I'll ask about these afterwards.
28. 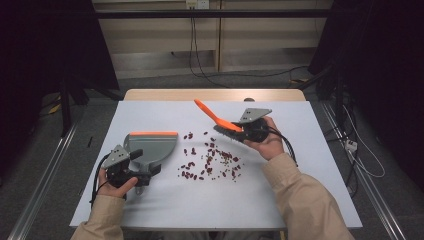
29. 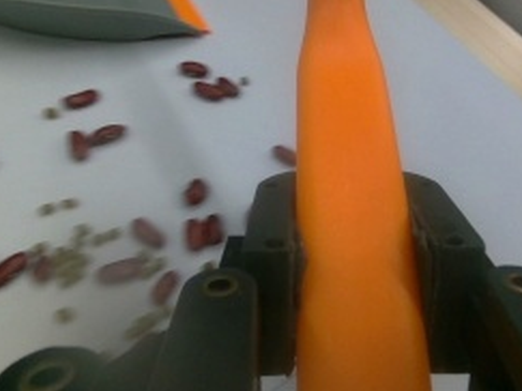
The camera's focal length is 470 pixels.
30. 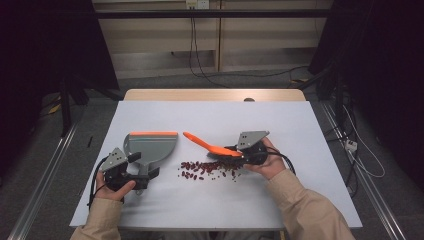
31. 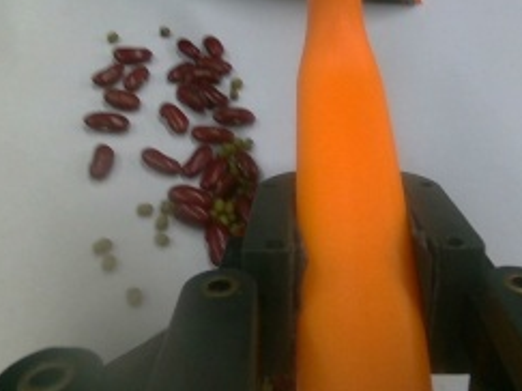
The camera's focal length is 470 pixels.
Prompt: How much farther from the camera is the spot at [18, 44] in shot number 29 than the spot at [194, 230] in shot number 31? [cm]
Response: 8.8

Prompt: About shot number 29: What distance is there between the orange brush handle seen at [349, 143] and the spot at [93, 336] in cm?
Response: 12.4

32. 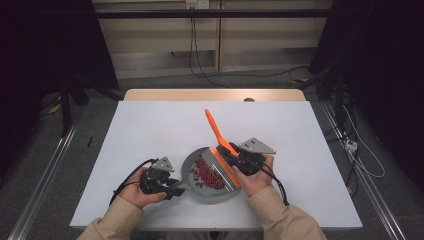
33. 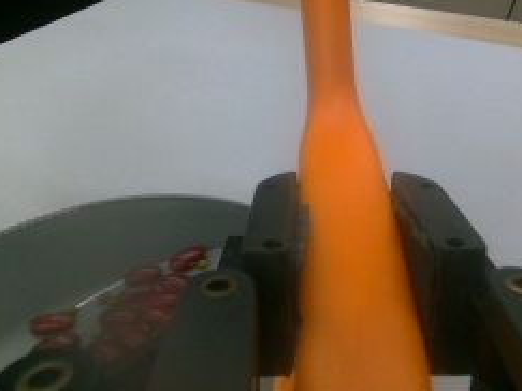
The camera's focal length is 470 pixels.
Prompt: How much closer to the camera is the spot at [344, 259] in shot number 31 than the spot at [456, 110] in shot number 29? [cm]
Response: 18.8

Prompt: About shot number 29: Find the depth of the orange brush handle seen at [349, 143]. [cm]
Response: 8.7

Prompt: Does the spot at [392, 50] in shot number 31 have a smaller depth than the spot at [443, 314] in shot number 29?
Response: Nope.

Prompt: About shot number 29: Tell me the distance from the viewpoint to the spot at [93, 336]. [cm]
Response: 16.8

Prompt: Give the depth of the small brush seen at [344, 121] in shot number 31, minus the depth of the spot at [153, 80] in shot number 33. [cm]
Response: -26.6

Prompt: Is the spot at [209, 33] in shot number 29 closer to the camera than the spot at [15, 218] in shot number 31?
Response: Nope.

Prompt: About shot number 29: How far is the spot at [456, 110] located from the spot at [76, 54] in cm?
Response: 21.6

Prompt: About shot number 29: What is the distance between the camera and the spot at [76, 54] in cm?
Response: 25.5

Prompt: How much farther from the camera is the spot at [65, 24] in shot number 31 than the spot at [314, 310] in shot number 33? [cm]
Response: 14.0

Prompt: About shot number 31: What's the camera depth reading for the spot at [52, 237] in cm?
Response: 16.0

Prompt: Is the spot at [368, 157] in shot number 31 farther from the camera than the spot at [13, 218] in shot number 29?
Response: Nope.

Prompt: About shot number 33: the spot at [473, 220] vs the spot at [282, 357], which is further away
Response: spot at [473, 220]

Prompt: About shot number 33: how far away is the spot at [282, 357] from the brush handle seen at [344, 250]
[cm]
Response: 2.3

